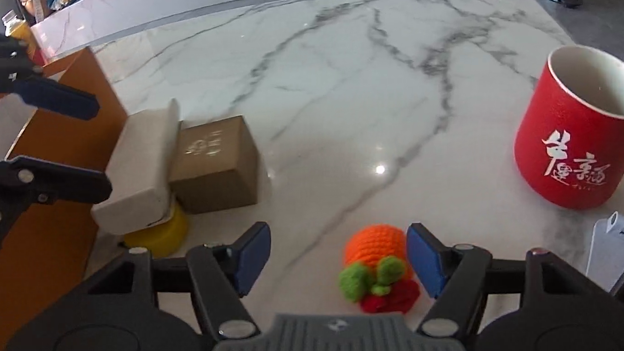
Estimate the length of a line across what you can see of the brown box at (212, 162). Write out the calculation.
True size ≈ 6.9 cm
Edge pixels: (206, 123), (221, 210)
Size in pixels = √((221 - 206)² + (210 - 123)²) = 88 px
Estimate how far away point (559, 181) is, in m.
0.195
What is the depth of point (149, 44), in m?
0.509
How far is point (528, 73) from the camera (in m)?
0.325
